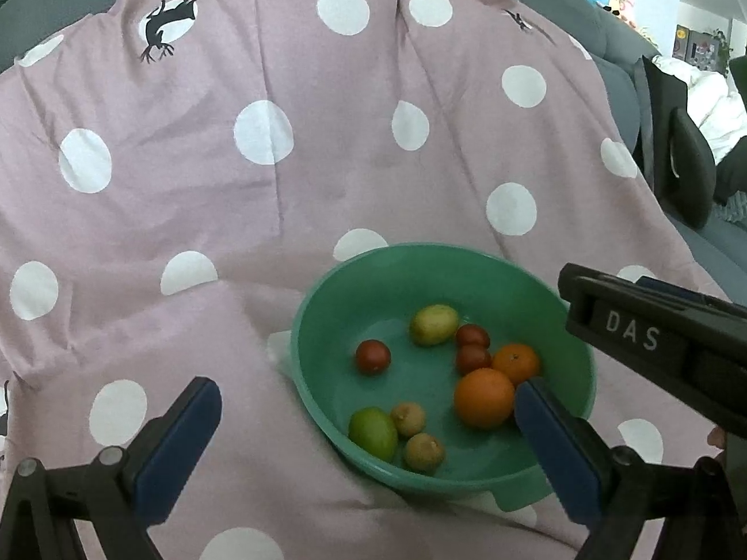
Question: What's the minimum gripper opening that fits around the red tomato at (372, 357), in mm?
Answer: That'd be about 28 mm.

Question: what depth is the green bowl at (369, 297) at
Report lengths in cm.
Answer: Depth: 30.0 cm.

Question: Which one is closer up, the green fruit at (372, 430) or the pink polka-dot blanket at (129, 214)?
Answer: Closer: the green fruit

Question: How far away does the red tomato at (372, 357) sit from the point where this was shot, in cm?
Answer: The camera is 27.5 cm from the red tomato at (372, 357).

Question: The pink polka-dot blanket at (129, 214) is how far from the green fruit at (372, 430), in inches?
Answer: Close to 12.6 in.

